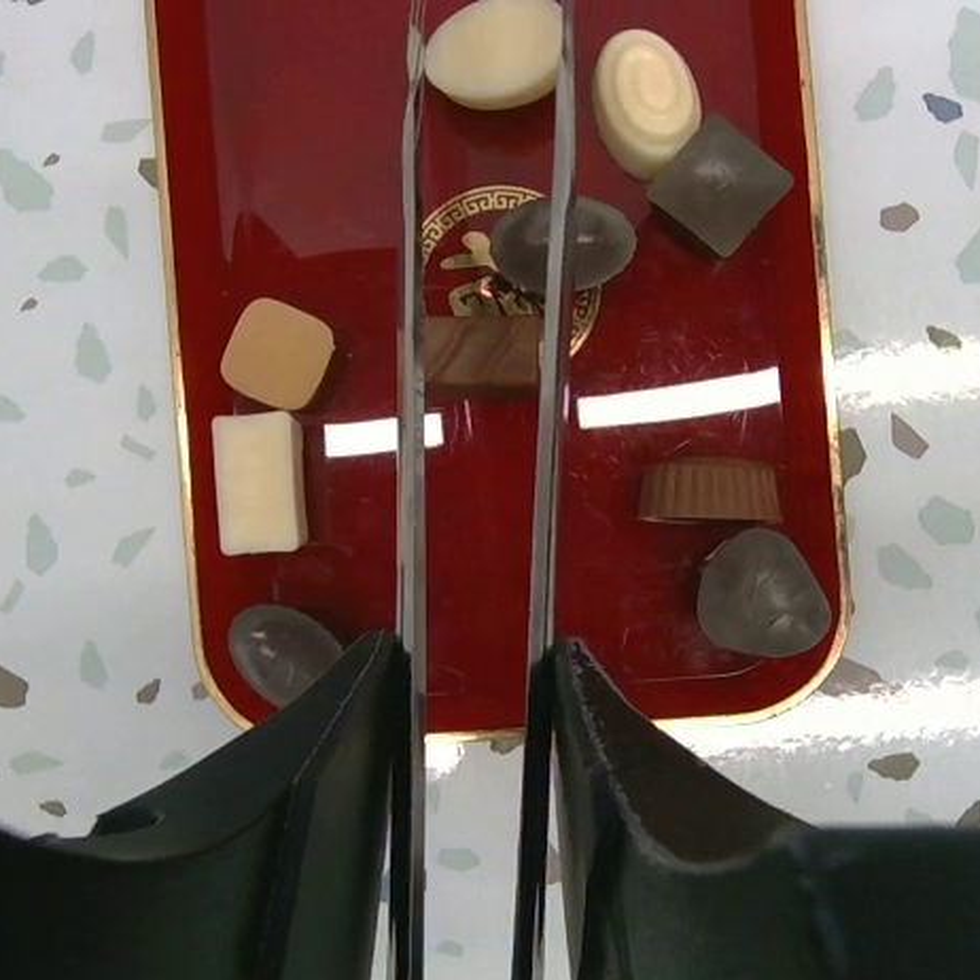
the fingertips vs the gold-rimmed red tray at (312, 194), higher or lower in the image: lower
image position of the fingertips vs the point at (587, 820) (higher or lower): higher
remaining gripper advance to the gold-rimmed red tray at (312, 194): 5.5 in
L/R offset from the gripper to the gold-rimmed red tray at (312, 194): left 1.9 in
